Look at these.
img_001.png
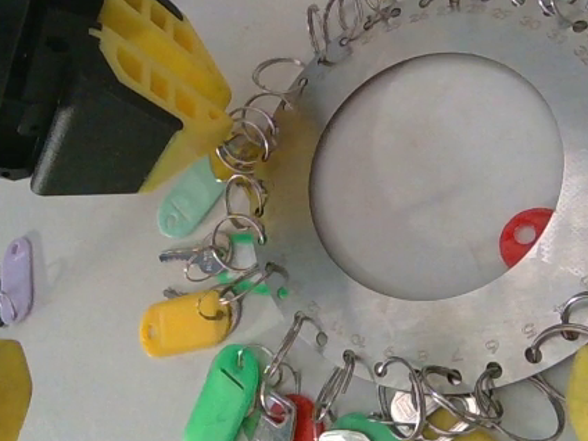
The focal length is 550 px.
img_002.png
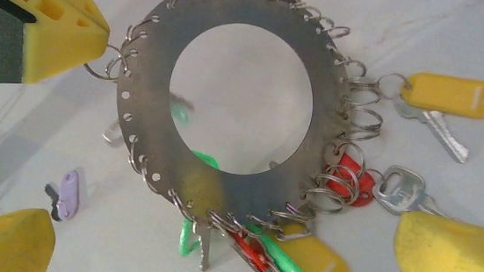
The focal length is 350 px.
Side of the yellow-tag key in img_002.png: right.
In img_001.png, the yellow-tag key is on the left.
